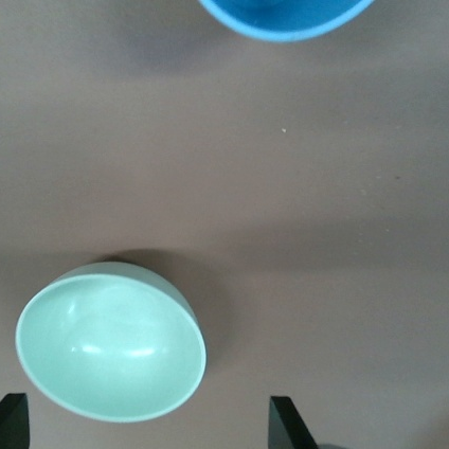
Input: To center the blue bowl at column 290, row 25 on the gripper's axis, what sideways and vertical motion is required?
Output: 2.2 inches to the right and 5.9 inches up
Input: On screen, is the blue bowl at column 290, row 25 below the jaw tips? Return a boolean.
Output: false
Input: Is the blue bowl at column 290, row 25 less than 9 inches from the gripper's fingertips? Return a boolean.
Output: true
